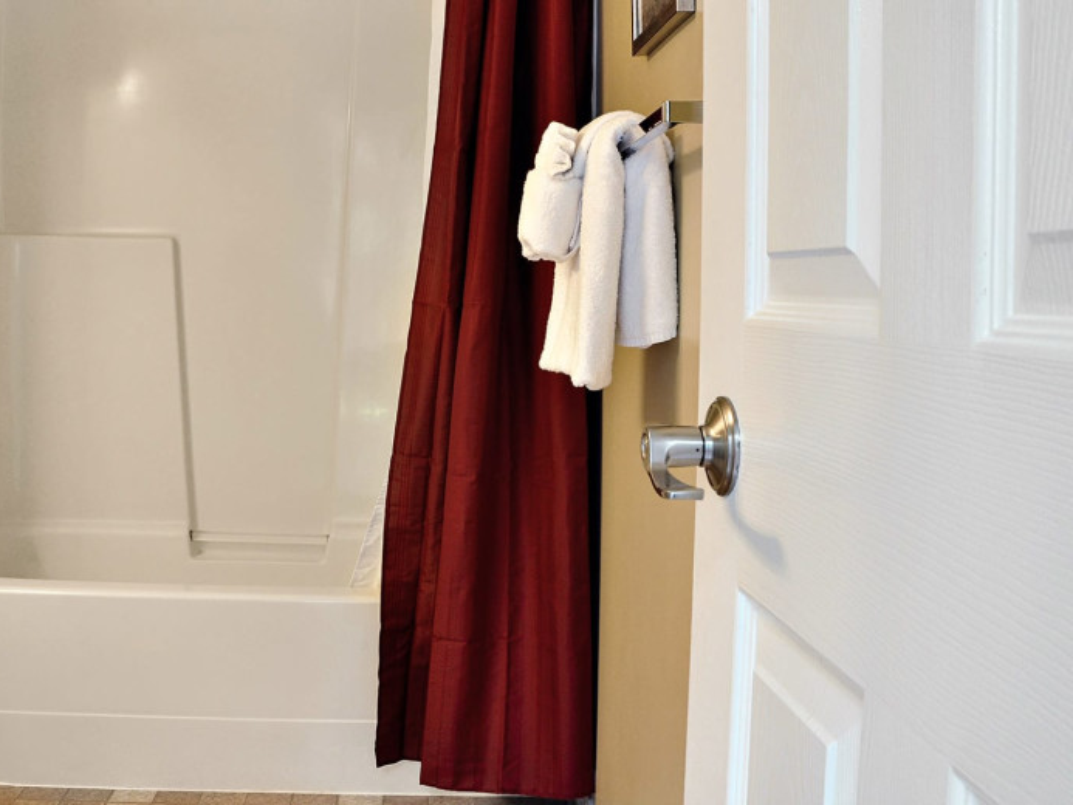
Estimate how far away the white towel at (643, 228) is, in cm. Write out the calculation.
Opposite edges: (647, 134), (647, 347)
Real span ≈ 30.5 cm
Span in the image = 347 − 134 = 213 px
Focal length ≈ 1200 px
Distance = focal length × real span / span in the image = 1200 × 30.5 / 213 = 171.8 cm
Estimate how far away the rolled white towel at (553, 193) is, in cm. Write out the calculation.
Opposite edges: (558, 122), (545, 261)
Real span ≈ 20.5 cm
Span in the image = √((558 − 545)² + (261 − 122)²) = 140 px
Distance = focal length × real span / span in the image = 1200 × 20.5 / 140 = 175.7 cm
